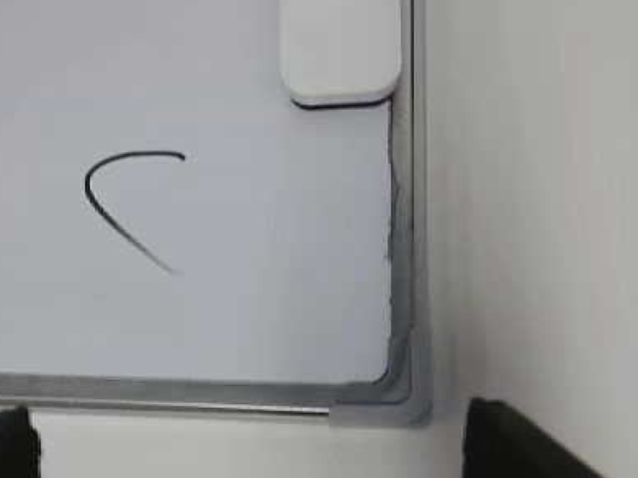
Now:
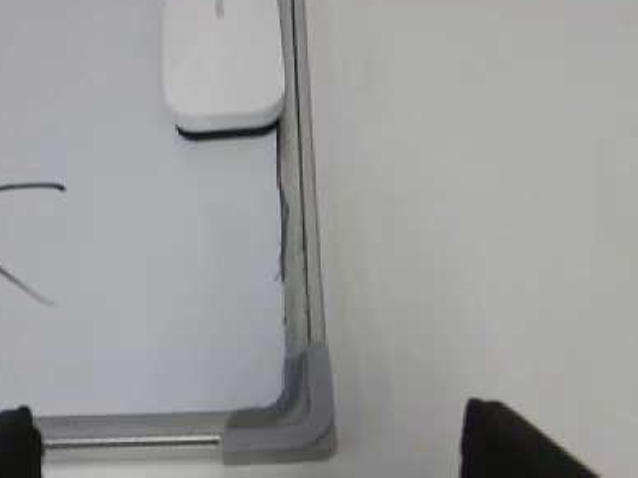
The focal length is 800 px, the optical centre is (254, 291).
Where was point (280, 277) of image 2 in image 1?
[388, 258]
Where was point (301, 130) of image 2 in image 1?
[415, 102]
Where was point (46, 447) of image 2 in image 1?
[172, 410]
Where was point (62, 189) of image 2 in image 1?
[183, 158]
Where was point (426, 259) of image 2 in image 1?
[527, 240]
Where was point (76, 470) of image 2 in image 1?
[203, 427]
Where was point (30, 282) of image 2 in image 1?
[158, 251]
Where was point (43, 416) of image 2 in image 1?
[175, 380]
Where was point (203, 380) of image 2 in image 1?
[314, 356]
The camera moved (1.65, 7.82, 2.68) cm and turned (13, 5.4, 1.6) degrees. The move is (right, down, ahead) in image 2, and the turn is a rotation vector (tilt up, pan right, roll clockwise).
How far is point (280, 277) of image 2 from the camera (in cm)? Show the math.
Match in image 1: (388, 258)
Lens distortion: small
Without the rotation = (388, 258) rotated by (-13, -5.4, -1.6) degrees = (314, 438)
Disparity in y = 438 - 277 = 161 px
Pixels from centre = 438 - 291 = 147 px
Depth = (focal length * move down - pixels from centre * move ahead) / disparity = (800 * 7.82 - 147 * 2.68) / 161 = (6256 - 393.96) / 161 = 5862.04 / 161 = 36.4 cm
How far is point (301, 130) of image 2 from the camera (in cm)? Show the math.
Match in image 1: (415, 102)
Lens distortion: small
Without the rotation = (415, 102) rotated by (-13, -5.4, -1.6) degrees = (332, 285)
Disparity in y = 285 - 130 = 155 px
Pixels from centre = 285 - 291 = -6 px
Depth = (focal length * move down - pixels from centre * move ahead) / disparity = (800 * 7.82 - (-6) * 2.68) / 155 = (6256 - (-16.08)) / 155 = 6272.08 / 155 = 40.5 cm
